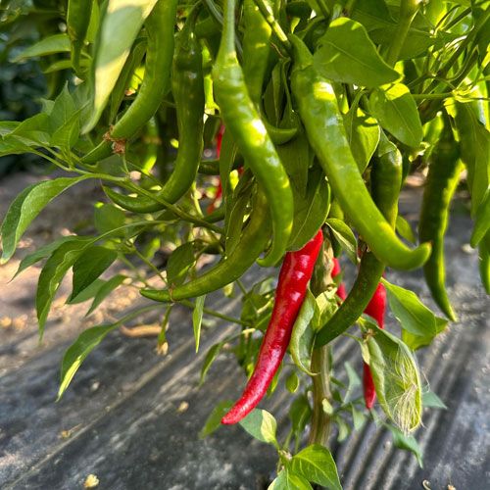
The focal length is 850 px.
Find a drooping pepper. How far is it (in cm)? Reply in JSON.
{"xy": [344, 163], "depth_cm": 39.7}
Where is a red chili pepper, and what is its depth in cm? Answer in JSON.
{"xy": [278, 326], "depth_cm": 52.2}
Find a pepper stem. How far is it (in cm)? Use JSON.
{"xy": [320, 355], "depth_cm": 58.9}
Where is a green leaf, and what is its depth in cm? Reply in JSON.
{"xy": [395, 377], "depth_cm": 53.3}
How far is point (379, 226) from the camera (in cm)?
39.0
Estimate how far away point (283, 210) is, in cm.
39.9
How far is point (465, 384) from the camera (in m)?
0.80
